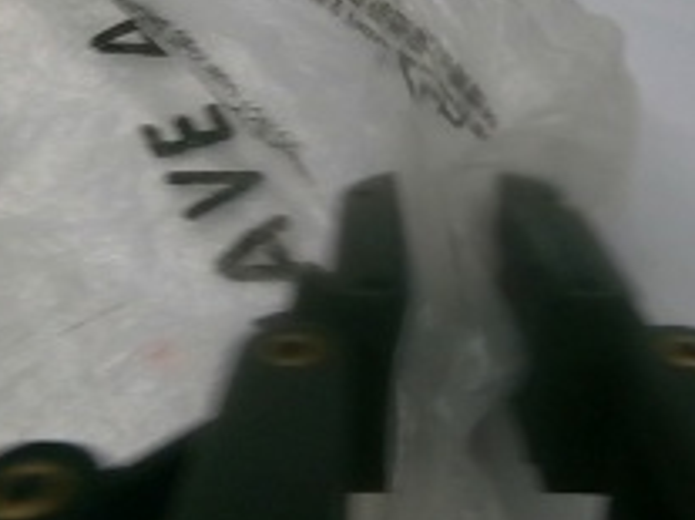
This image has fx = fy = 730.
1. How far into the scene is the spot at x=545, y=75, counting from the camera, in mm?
From the lens, the spot at x=545, y=75 is about 103 mm away.
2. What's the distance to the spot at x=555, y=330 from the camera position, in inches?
Along the camera's viewing axis, the spot at x=555, y=330 is 3.0 in out.
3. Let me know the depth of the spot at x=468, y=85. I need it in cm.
The spot at x=468, y=85 has a depth from the camera of 10.3 cm.
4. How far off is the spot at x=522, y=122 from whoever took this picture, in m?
The depth of the spot at x=522, y=122 is 0.099 m.
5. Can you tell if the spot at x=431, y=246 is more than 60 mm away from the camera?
Yep.
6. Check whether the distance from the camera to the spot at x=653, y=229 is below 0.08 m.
Nope.
